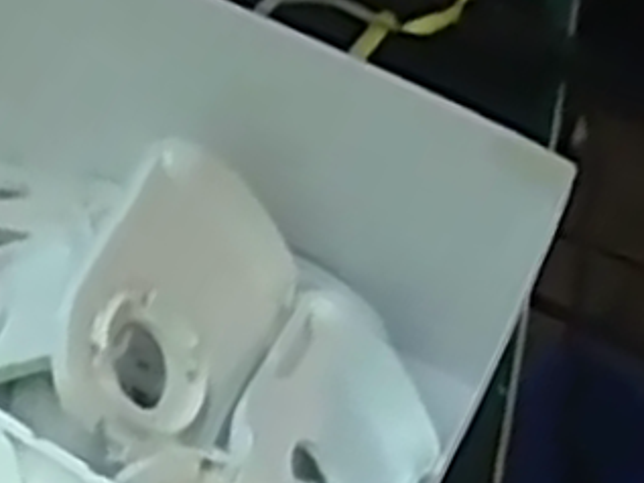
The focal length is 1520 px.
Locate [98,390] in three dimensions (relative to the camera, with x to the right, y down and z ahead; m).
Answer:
(-0.050, 0.034, 0.338)

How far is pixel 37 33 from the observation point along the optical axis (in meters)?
0.43

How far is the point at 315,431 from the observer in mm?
372

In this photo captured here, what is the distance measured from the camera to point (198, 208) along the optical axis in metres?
0.38

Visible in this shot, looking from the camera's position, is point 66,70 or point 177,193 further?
point 66,70

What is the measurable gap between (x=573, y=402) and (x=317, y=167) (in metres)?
0.77

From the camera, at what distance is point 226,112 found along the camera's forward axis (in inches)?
16.90

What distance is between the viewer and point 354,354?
40.0 centimetres

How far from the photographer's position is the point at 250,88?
41.8 centimetres

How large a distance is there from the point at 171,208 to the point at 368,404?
74 millimetres

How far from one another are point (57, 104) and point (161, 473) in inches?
6.49

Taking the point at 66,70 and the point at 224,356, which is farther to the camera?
the point at 66,70

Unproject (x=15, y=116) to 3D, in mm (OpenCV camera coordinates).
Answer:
(-94, -38, 459)

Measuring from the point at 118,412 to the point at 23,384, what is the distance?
0.03 meters

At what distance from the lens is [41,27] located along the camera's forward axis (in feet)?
1.40

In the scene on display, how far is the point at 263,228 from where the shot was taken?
0.40 metres

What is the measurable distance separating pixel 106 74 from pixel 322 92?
65 mm

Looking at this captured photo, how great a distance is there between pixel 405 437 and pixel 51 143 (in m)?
0.15

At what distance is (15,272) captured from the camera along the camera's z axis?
0.39 metres

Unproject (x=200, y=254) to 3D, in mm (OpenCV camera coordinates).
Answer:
(-31, 3, 380)
